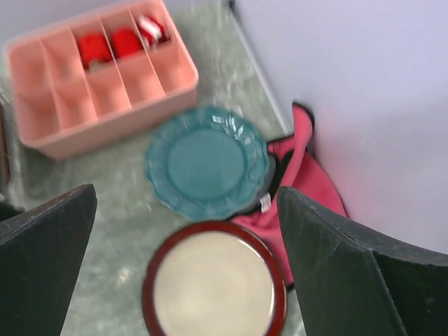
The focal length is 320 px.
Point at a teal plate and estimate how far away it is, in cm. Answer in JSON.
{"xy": [207, 157], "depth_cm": 55.1}
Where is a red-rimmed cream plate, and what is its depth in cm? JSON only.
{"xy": [214, 289], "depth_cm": 46.9}
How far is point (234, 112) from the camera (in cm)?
59.1
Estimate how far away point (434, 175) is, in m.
0.308
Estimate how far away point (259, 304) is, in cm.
45.3
